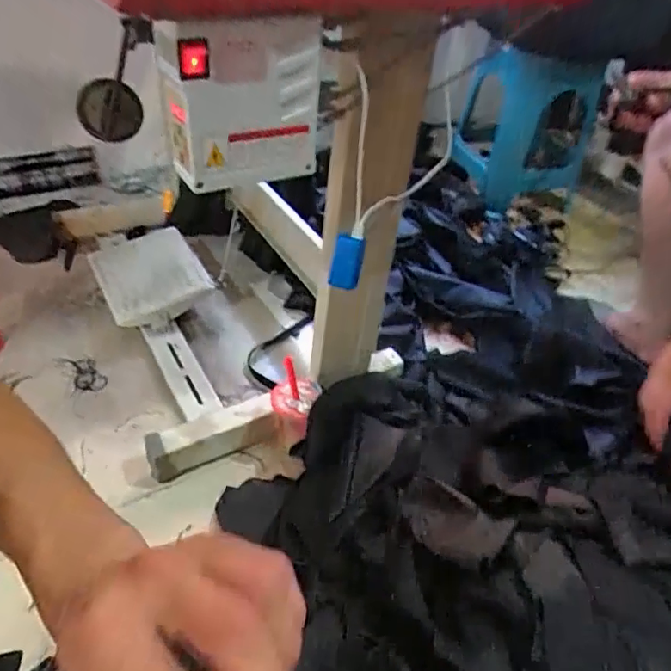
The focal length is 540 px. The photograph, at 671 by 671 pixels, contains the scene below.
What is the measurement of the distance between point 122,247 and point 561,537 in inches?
47.20

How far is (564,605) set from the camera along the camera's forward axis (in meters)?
0.56

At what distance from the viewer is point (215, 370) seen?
1135 millimetres

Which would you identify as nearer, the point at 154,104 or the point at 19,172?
the point at 154,104

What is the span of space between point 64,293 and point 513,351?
3.415 feet

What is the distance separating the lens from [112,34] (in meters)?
0.72

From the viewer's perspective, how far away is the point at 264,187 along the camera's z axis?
1.15 meters

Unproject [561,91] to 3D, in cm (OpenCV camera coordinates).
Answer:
(67.7, -73.1, 161.5)

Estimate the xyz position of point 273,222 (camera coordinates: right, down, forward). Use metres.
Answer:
(-0.134, -0.246, 1.175)

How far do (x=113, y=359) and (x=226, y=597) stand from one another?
976 mm

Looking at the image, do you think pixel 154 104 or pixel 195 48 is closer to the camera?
pixel 195 48

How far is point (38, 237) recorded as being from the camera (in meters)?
1.38

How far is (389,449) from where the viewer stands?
877mm

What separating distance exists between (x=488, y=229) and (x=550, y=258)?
213mm

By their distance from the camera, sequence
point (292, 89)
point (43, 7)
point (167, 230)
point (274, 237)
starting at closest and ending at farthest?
point (292, 89) → point (43, 7) → point (274, 237) → point (167, 230)

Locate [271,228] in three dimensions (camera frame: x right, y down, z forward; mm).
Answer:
(-143, -238, 1200)

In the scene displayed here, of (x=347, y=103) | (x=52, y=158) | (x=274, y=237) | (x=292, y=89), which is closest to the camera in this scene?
(x=292, y=89)

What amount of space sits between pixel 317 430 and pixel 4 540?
58.8cm

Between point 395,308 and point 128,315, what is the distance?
586 millimetres

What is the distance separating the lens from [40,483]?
0.33 m

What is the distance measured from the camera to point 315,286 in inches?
46.11

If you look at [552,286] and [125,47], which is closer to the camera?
[125,47]

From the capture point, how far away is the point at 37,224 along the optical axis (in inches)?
54.85
